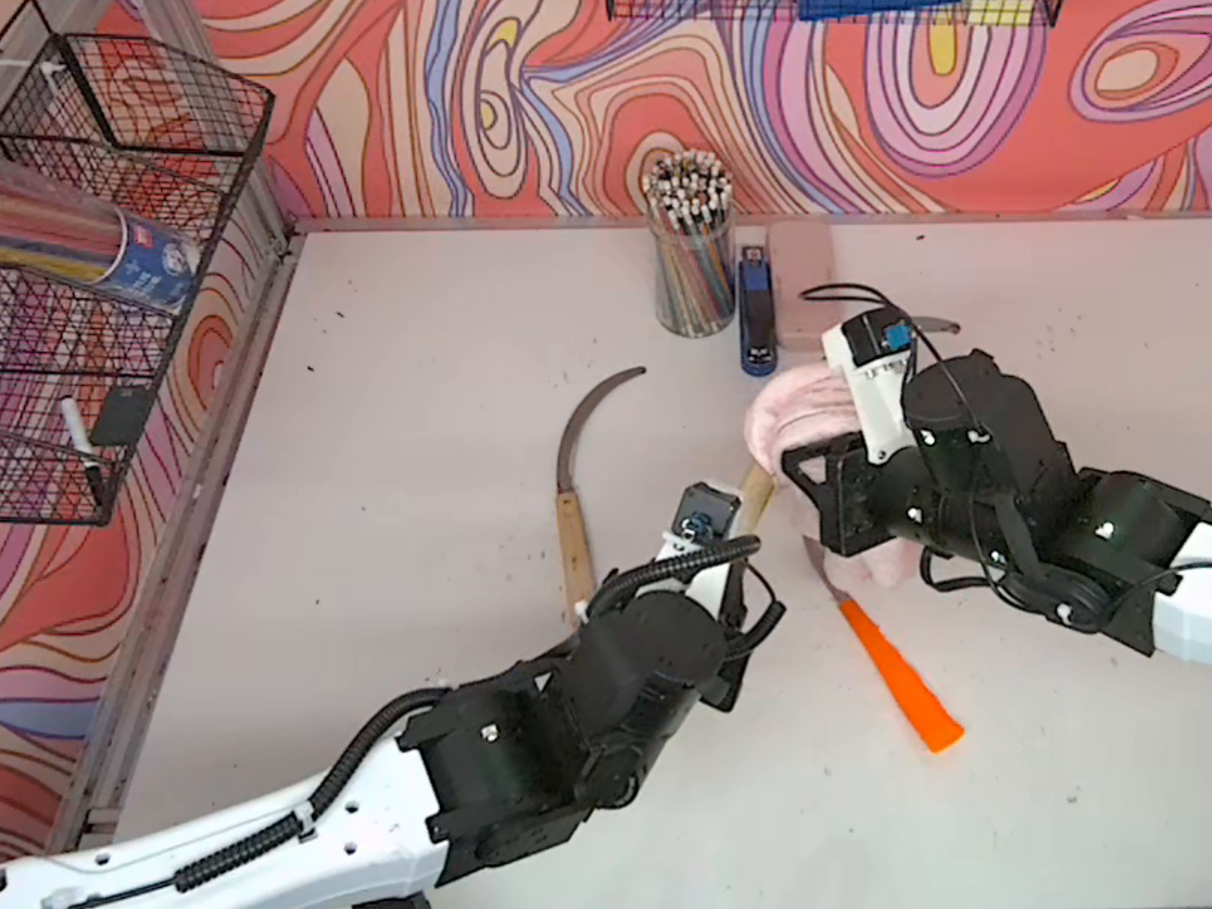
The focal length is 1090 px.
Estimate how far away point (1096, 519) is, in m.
0.57
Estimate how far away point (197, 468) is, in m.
1.08
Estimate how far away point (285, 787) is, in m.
0.51
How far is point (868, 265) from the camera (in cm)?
119.3
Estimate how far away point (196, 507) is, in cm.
105.3
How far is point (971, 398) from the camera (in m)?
0.57
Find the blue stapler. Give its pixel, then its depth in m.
(756, 276), 1.140 m
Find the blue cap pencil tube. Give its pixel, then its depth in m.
(111, 243), 0.742 m
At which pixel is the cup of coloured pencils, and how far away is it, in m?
(693, 268), 1.051 m
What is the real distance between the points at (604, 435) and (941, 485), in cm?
51.8
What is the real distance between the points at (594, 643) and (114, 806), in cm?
56.5
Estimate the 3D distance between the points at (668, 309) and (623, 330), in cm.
5.5
